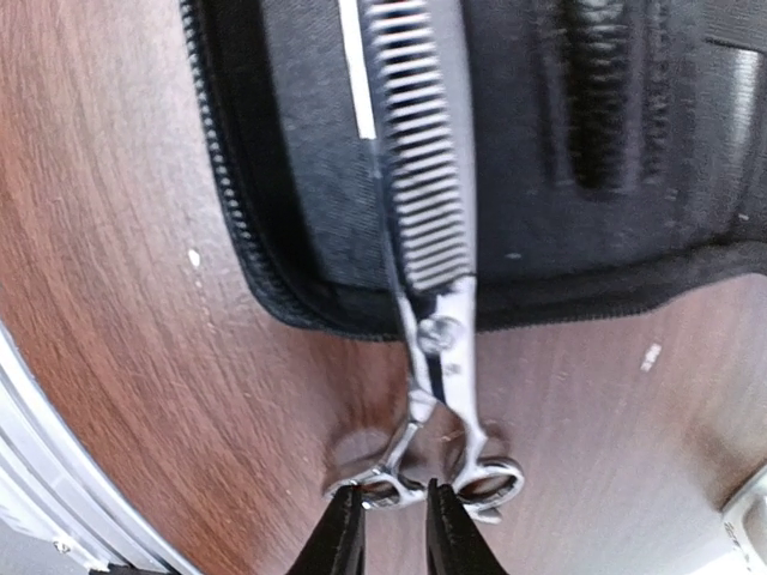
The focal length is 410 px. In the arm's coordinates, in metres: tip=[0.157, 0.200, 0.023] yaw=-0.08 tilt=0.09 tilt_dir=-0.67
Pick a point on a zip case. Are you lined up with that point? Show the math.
Zip case: at (616, 110)
Going straight down, the gripper lands at: (392, 468)
Offset right in the image ≈ 0.040 m
Offset up in the image ≈ 0.089 m
Image right, in the arm's axes = (cos(yaw), sin(yaw)) = (cos(-0.08), sin(-0.08)) = (0.997, -0.080)
Image up, in the arm's axes = (-sin(yaw), cos(yaw)) = (0.080, 0.997)
Move = offset right * image right + offset up * image up = 0.040 * (0.997, -0.080) + 0.089 * (0.080, 0.997) = (0.047, 0.086) m
New position = tip + move = (0.157, 0.200) + (0.047, 0.086) = (0.204, 0.286) m
Distance to move = sqrt(0.047^2 + 0.086^2) = 0.098 m
Lined up (within 0.02 m)? 0.098 >= 0.02, so no
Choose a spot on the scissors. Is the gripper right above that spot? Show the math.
Scissors: at (427, 198)
Going straight down, the gripper lands at: (392, 468)
Offset right in the image ≈ 0.006 m
Offset up in the image ≈ 0.075 m
Image right, in the arm's axes = (cos(yaw), sin(yaw)) = (cos(-0.08), sin(-0.08)) = (0.997, -0.080)
Image up, in the arm's axes = (-sin(yaw), cos(yaw)) = (0.080, 0.997)
Move = offset right * image right + offset up * image up = 0.006 * (0.997, -0.080) + 0.075 * (0.080, 0.997) = (0.012, 0.074) m
New position = tip + move = (0.157, 0.200) + (0.012, 0.074) = (0.169, 0.274) m
Distance to move = sqrt(0.012^2 + 0.074^2) = 0.075 m
Lined up (within 0.02 m)? 0.075 >= 0.02, so no
